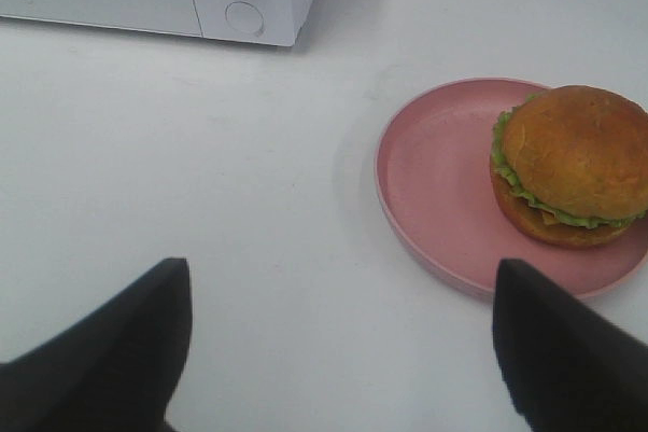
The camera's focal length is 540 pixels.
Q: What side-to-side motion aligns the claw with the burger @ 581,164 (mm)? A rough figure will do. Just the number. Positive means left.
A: -151
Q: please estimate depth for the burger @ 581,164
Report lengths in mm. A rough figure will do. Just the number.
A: 335
